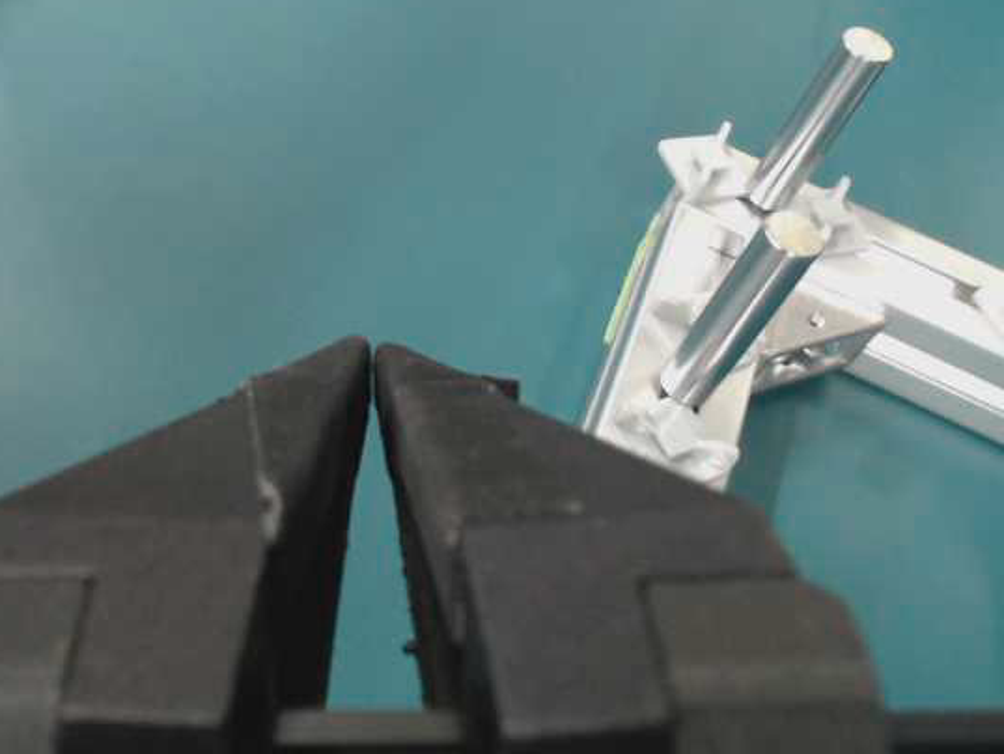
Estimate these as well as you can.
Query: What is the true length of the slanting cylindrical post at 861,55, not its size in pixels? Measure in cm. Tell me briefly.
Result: The longest measurement of the slanting cylindrical post at 861,55 is around 5.1 centimetres.
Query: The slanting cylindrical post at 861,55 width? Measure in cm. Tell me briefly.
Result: To grasp the slanting cylindrical post at 861,55, the gripper must open about 1.1 centimetres.
